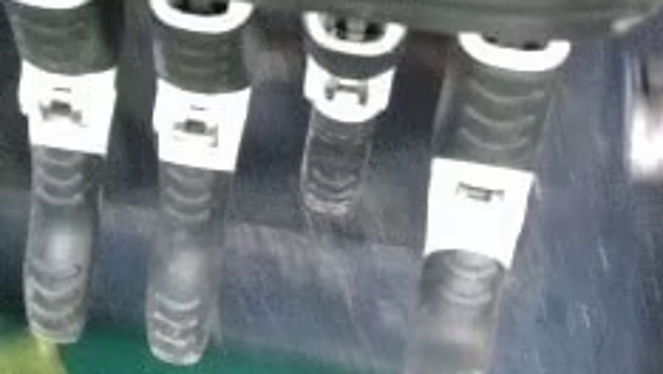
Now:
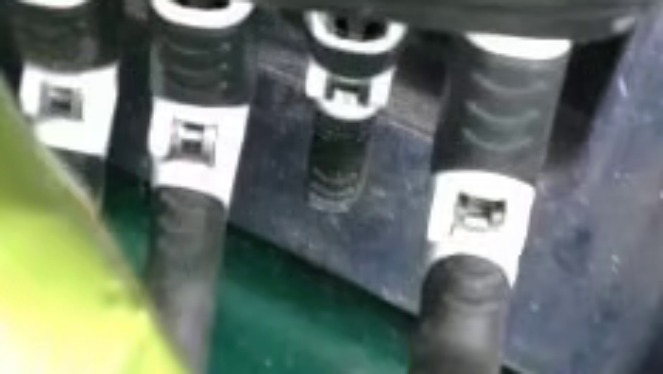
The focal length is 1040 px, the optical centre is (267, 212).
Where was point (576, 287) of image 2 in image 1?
[561, 338]
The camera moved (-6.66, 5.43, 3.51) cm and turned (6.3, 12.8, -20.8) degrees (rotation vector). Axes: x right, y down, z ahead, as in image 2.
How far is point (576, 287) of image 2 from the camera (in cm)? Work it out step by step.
In image 1: (561, 338)
Lens distortion: too large to triangulate
Estimated depth ≈ 20.8 cm
